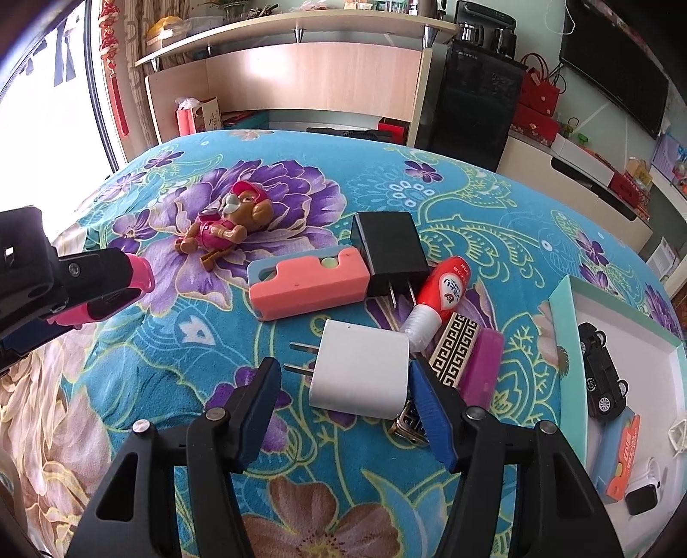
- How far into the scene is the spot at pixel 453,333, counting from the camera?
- 5.6 inches.
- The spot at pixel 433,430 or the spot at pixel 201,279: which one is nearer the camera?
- The spot at pixel 433,430.
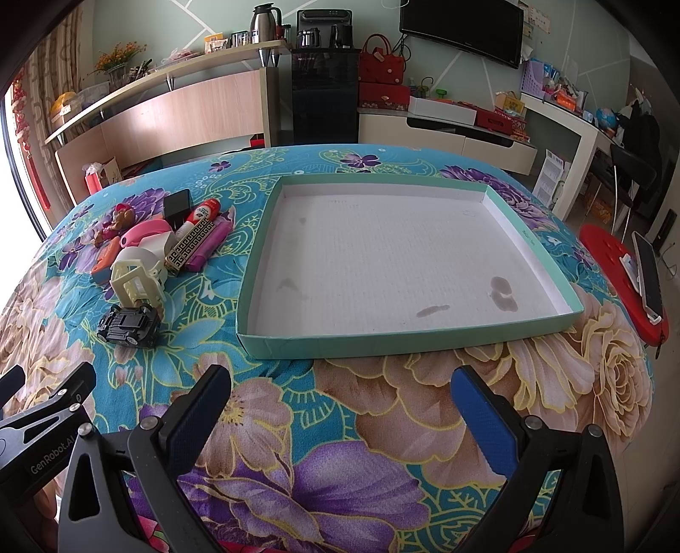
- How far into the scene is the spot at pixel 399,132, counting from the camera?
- 46.8 inches.
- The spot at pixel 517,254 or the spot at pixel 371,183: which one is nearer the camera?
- The spot at pixel 517,254.
